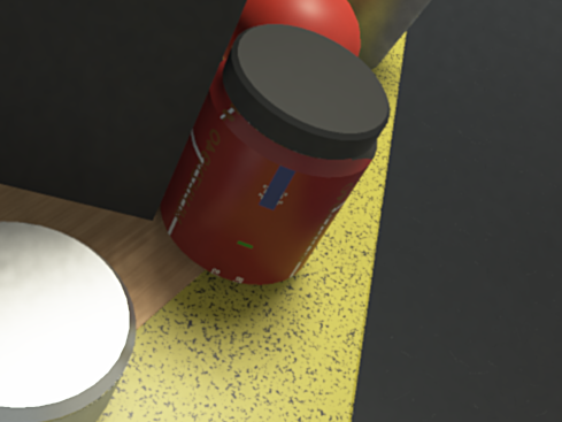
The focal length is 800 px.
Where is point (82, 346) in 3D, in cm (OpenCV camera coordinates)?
(-6.9, 4.7, 27.8)

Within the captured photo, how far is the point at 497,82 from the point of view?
2.27 meters

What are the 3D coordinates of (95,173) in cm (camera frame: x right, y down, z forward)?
(-8.2, -1.7, 35.5)

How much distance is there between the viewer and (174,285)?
1.174 ft

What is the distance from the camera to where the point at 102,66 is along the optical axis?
315 millimetres

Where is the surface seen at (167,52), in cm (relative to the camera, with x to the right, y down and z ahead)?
(-4.4, -6.2, 31.1)

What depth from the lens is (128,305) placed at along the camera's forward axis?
0.979ft

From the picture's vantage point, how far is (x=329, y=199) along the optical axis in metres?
0.34

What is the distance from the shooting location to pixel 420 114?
198.6cm

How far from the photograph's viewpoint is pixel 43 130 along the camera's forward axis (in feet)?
1.11

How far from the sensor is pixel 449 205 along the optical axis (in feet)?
5.82

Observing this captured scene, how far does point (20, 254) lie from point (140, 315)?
65mm

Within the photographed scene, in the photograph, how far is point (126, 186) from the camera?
36.2 centimetres
